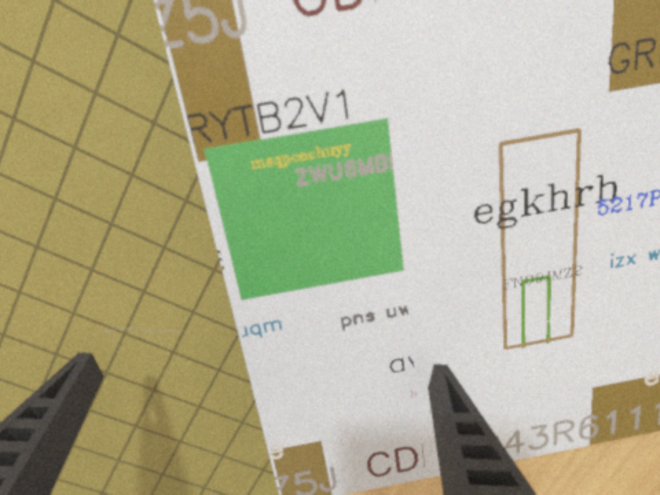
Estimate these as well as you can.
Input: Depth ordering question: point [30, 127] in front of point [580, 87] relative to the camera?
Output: No.
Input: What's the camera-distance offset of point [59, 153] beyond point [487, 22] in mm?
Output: About 31mm.
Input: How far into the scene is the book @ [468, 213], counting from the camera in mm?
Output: About 130mm.
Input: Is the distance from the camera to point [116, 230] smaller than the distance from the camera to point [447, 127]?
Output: No.
